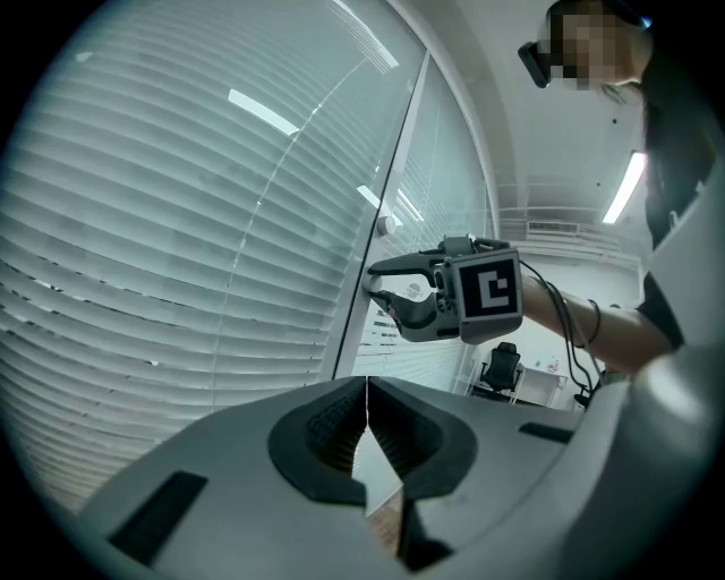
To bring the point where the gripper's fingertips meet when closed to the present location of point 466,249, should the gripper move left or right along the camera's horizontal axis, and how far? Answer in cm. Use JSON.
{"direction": "right", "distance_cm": 10.4}

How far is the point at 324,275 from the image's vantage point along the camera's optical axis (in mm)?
232

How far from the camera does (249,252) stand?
0.161 m

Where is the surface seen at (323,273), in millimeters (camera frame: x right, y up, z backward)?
(-55, 22, -230)

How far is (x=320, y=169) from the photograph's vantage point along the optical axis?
20.3 cm

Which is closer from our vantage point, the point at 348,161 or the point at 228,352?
the point at 228,352

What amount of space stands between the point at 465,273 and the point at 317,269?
174mm

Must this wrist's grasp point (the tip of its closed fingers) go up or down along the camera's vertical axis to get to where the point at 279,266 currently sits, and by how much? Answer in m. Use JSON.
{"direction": "up", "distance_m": 0.080}

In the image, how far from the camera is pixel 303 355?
8.60 inches

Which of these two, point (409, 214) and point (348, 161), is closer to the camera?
point (348, 161)

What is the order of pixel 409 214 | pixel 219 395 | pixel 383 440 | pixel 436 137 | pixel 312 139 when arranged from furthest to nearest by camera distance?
1. pixel 436 137
2. pixel 409 214
3. pixel 312 139
4. pixel 219 395
5. pixel 383 440

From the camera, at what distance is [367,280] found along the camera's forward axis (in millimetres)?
256

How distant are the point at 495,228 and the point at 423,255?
3079 mm

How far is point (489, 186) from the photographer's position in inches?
65.71

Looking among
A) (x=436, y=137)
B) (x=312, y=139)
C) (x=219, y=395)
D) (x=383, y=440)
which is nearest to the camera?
(x=383, y=440)

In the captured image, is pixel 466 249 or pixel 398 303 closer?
pixel 466 249

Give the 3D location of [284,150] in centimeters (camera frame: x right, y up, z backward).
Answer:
(-9.6, 17.2, -16.5)

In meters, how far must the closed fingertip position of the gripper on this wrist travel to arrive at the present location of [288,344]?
0.140

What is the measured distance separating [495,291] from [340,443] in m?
0.145

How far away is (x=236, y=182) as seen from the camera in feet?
0.450

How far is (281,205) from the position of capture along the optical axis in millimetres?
177

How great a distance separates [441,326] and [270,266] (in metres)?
0.193

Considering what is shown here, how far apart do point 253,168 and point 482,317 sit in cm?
26.9

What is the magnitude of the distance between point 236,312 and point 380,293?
18.0cm

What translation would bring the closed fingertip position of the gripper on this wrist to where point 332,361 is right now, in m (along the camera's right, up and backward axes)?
(-0.056, -0.059, -0.142)

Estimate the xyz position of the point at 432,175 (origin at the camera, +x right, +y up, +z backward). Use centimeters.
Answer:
(22.0, 36.6, -46.3)

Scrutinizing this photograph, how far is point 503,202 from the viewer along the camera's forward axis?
2.677 meters
